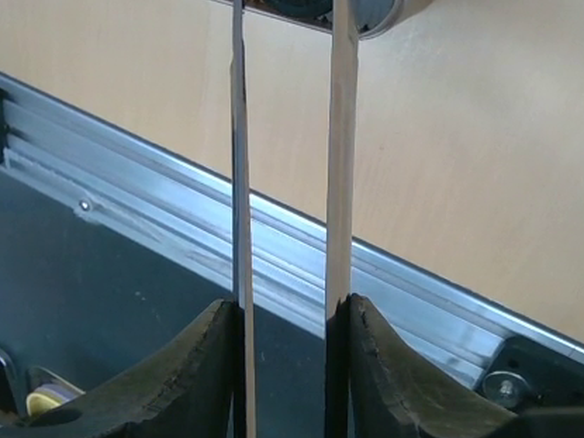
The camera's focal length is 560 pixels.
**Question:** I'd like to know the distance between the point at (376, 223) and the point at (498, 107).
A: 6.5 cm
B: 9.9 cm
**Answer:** B: 9.9 cm

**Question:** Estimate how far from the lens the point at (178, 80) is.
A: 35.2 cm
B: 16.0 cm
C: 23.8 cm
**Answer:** A: 35.2 cm

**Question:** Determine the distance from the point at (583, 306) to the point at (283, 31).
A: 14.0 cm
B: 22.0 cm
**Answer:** B: 22.0 cm

